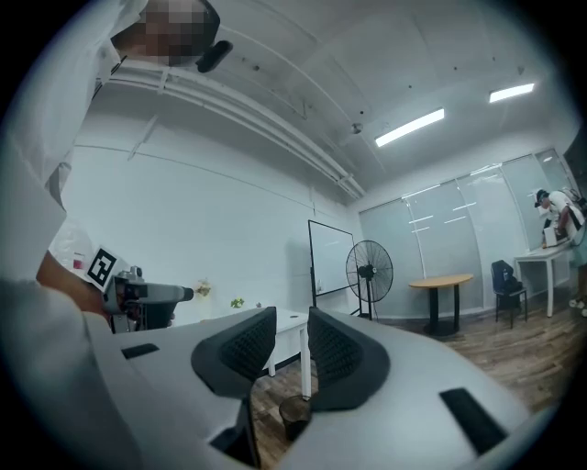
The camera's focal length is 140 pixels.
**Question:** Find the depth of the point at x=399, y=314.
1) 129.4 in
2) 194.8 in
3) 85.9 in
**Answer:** 3)

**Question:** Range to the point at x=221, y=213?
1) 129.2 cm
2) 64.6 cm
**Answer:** 1)

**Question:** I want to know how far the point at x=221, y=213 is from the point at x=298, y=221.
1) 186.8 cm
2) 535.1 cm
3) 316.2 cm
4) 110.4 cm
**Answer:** 4)

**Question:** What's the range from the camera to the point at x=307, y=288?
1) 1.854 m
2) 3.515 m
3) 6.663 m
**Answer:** 1)

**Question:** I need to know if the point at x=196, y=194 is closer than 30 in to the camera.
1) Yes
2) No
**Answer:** 2)

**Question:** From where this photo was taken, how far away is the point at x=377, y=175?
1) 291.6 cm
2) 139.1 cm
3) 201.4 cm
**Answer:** 1)

